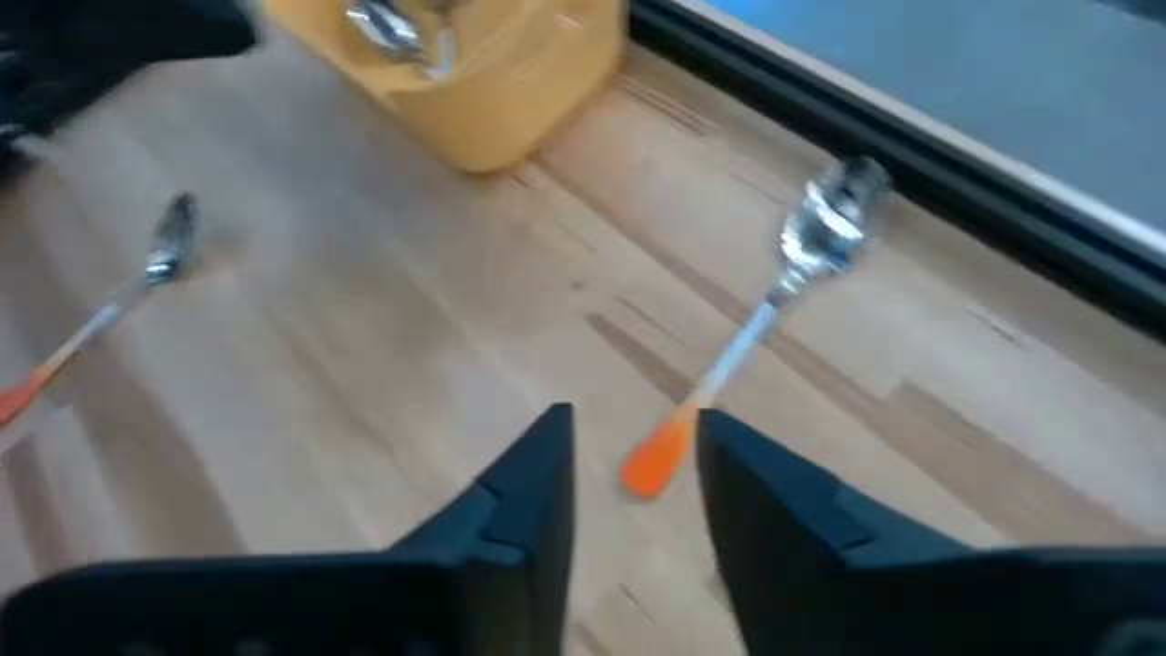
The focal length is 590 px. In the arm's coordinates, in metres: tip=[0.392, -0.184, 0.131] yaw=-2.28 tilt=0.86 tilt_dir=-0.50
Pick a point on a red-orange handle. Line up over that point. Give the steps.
Red-orange handle: pixel (660, 452)
Where the gripper would land: (702, 535)
Gap right in the picture ≈ -0.014 m
Gap up in the picture ≈ 0.032 m
Picture right, in the arm's axes = (cos(yaw), sin(yaw)) = (cos(-2.28), sin(-2.28)) = (-0.651, -0.759)
Picture up, in the arm's axes = (-sin(yaw), cos(yaw)) = (0.759, -0.651)
Move = gap right × picture right + gap up × picture up = -0.014 × (-0.651, -0.759) + 0.032 × (0.759, -0.651) = (0.033, -0.010) m
Target = tip + move = (0.392, -0.184) + (0.033, -0.010) = (0.425, -0.194) m
Distance to move = √(0.033² + (-0.010)²) = 0.034 m
Lined up before moving (within 0.02 m)? 0.034 ≥ 0.02, so no
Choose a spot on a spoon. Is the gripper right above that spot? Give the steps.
Spoon: pixel (394, 28)
Where the gripper would land: (702, 535)
Gap right in the picture ≈ -0.161 m
Gap up in the picture ≈ 0.292 m
Picture right, in the arm's axes = (cos(yaw), sin(yaw)) = (cos(-2.28), sin(-2.28)) = (-0.651, -0.759)
Picture up, in the arm's axes = (-sin(yaw), cos(yaw)) = (0.759, -0.651)
Move = gap right × picture right + gap up × picture up = -0.161 × (-0.651, -0.759) + 0.292 × (0.759, -0.651) = (0.326, -0.068) m
Target = tip + move = (0.392, -0.184) + (0.326, -0.068) = (0.718, -0.252) m
Distance to move = √(0.326² + (-0.068)²) = 0.333 m
Lined up (within 0.02 m)? 0.333 ≥ 0.02, so no
